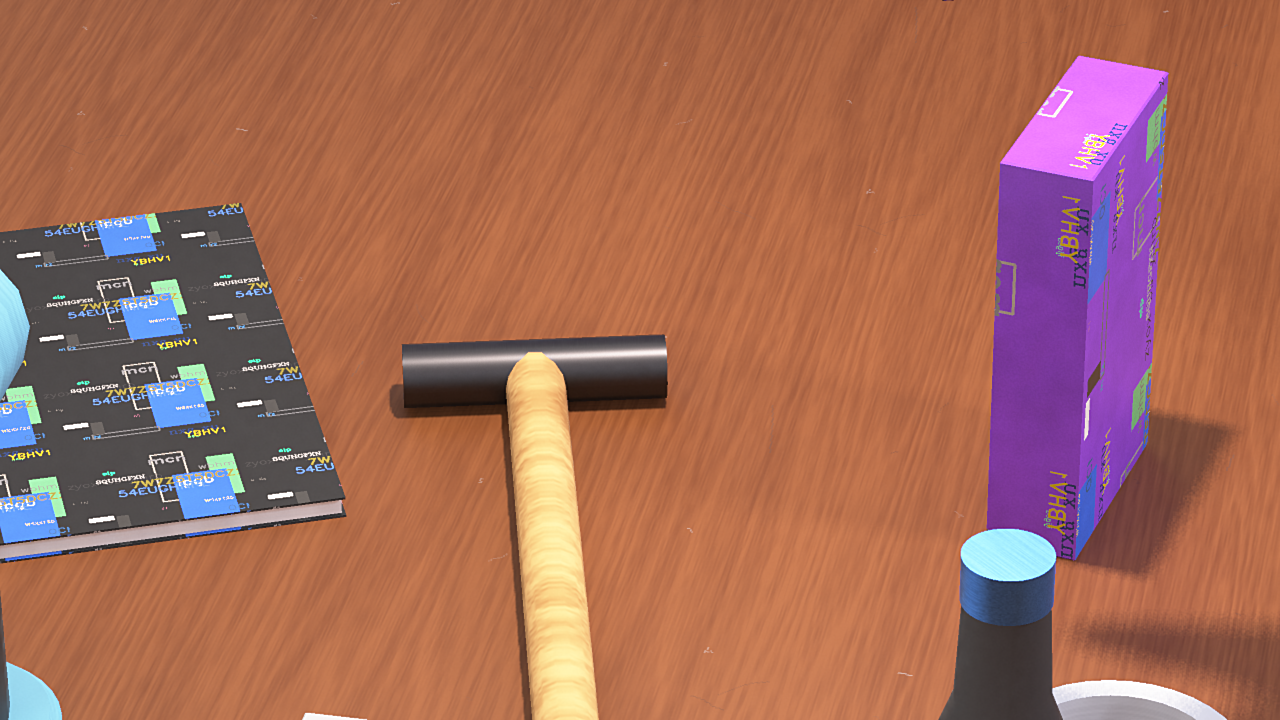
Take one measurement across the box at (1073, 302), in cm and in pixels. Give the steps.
True span ≈ 19.9 cm
Endpoints: (1059, 556), (1087, 57)
Span in the image = √((1087 - 1059)² + (556 - 57)²) = 500 px
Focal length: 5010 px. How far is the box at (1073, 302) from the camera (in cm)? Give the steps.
Depth = focal length · true span / span in the image = 5010 · 19.9 / 500 = 199.4 cm
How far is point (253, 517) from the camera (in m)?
2.02
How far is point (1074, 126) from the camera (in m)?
1.94
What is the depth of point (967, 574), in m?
1.58
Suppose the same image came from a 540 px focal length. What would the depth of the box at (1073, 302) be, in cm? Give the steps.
Depth = focal length · true span / span in the image = 540 · 19.9 / 500 = 21.5 cm
